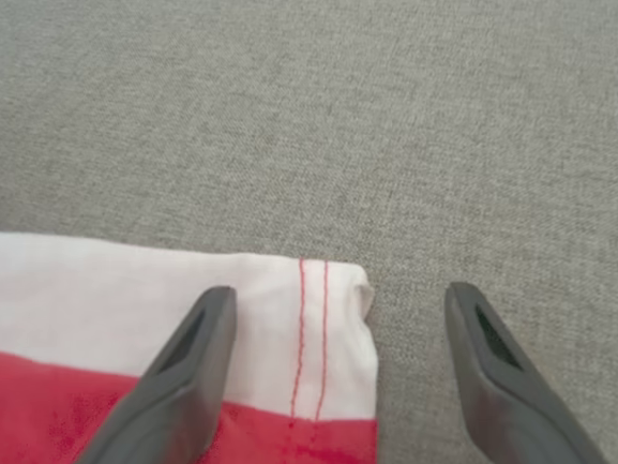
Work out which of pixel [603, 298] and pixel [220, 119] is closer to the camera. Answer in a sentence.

The nearer one is pixel [603, 298].

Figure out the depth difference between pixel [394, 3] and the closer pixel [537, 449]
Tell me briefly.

0.146 metres behind.

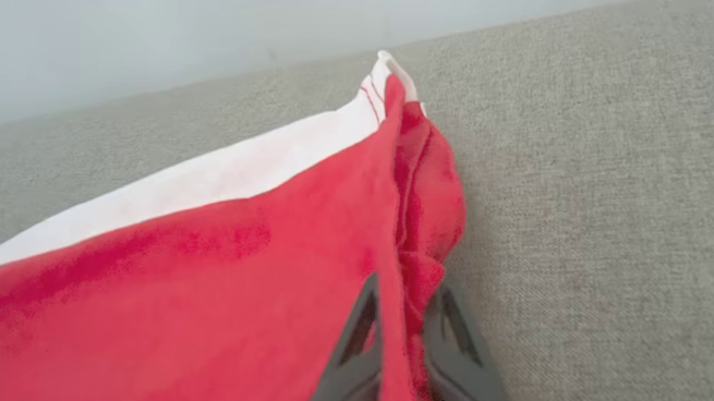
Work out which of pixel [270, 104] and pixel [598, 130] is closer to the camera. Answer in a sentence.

The nearer one is pixel [598, 130].

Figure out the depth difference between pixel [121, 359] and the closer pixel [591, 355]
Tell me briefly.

0.052 metres behind.

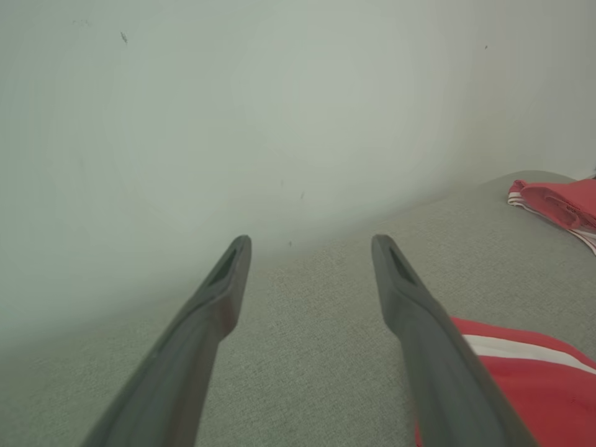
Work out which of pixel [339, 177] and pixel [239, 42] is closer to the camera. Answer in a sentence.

The nearer one is pixel [239, 42].

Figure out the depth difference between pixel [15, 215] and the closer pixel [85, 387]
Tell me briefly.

0.083 metres behind.

